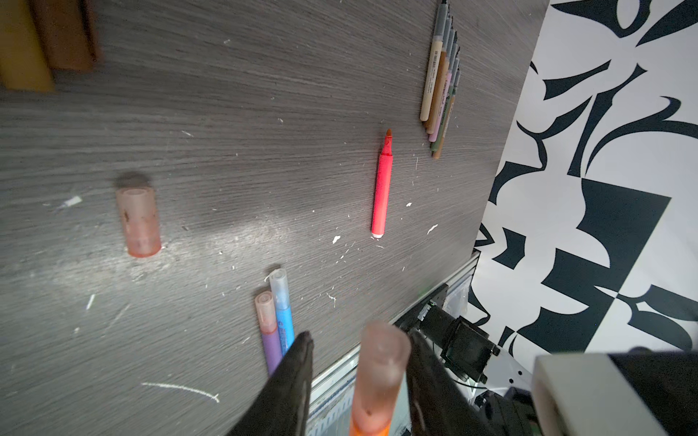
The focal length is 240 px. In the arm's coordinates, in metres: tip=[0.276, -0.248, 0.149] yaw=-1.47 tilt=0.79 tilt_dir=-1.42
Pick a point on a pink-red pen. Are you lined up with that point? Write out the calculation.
Pink-red pen: at (386, 155)
Going straight down, the gripper lands at: (228, 226)
Error right in the image ≈ 0.166 m
Error up in the image ≈ 0.025 m
Image right, in the arm's axes = (cos(yaw), sin(yaw)) = (cos(-1.47), sin(-1.47)) = (0.101, -0.995)
Image up, in the arm's axes = (-sin(yaw), cos(yaw)) = (0.995, 0.101)
Move = error right × image right + error up × image up = 0.166 × (0.101, -0.995) + 0.025 × (0.995, 0.101) = (0.042, -0.163) m
Target = tip + move = (0.276, -0.248) + (0.042, -0.163) = (0.318, -0.411) m
Length of the move = √(0.042² + (-0.163)²) = 0.168 m
Lined up (within 0.02 m)? 0.168 ≥ 0.02, so no
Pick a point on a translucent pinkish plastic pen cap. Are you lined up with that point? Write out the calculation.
Translucent pinkish plastic pen cap: at (139, 218)
Going straight down, the gripper lands at: (228, 226)
Error right in the image ≈ -0.046 m
Error up in the image ≈ 0.027 m
Image right, in the arm's axes = (cos(yaw), sin(yaw)) = (cos(-1.47), sin(-1.47)) = (0.101, -0.995)
Image up, in the arm's axes = (-sin(yaw), cos(yaw)) = (0.995, 0.101)
Move = error right × image right + error up × image up = -0.046 × (0.101, -0.995) + 0.027 × (0.995, 0.101) = (0.022, 0.048) m
Target = tip + move = (0.276, -0.248) + (0.022, 0.048) = (0.298, -0.200) m
Length of the move = √(0.022² + 0.048²) = 0.053 m
Lined up (within 0.02 m)? 0.053 ≥ 0.02, so no
